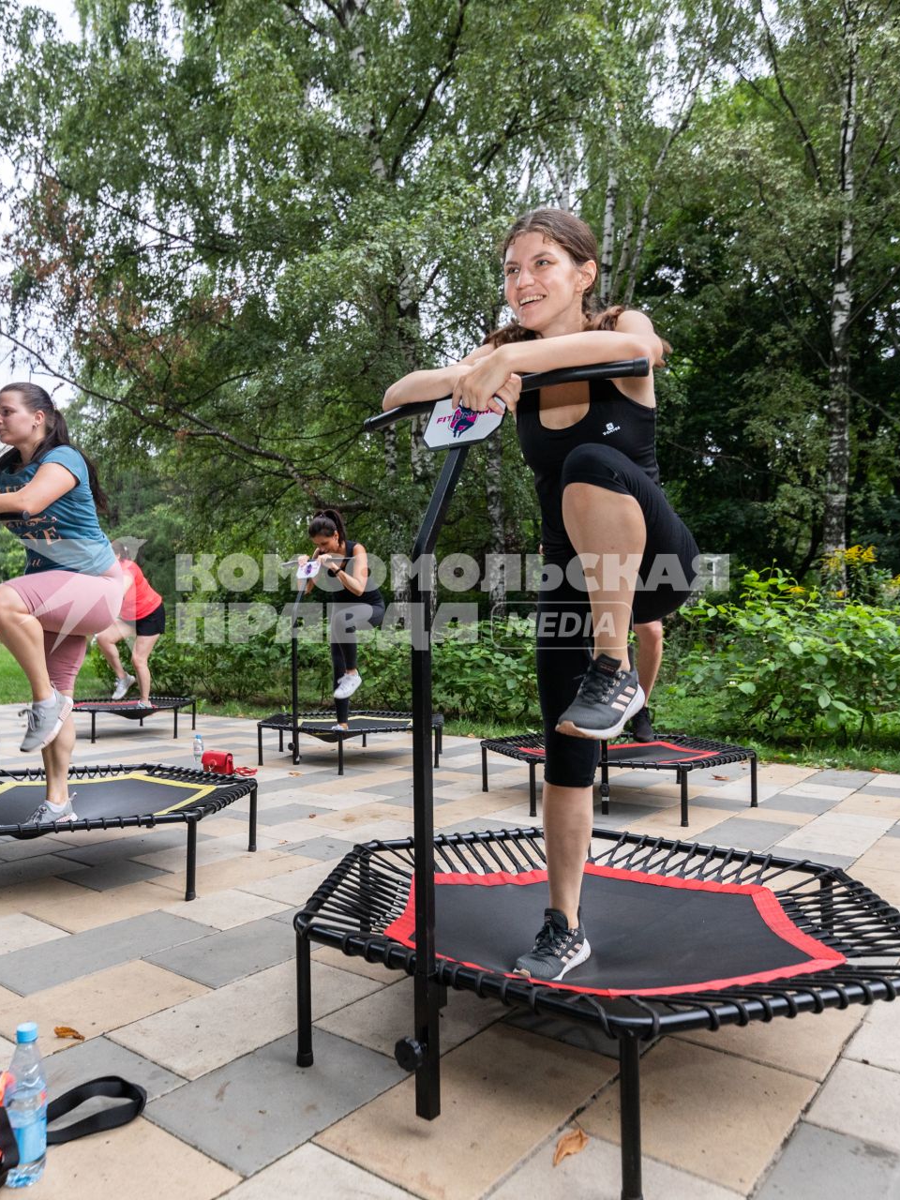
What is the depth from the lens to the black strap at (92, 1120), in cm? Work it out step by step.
Edges: (47, 1120), (145, 1091)
Physical size parallel to the image plane ≈ 16.4 cm
Apparent size = √((145 − 47)² + (1120 − 1091)²) = 102 px
Focal length ≈ 830 px
Distance from the camera = focal length × physical size ÷ apparent size = 830 × 16.4 ÷ 102 = 133.5 cm
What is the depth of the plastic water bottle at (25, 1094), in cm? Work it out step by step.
Edges: (26, 1021), (25, 1186)
Physical size parallel to the image plane ≈ 24.3 cm
Apparent size = √((26 − 25)² + (1186 − 1021)²) = 165 px
Distance from the camera = focal length × physical size ÷ apparent size = 830 × 24.3 ÷ 165 = 122.2 cm
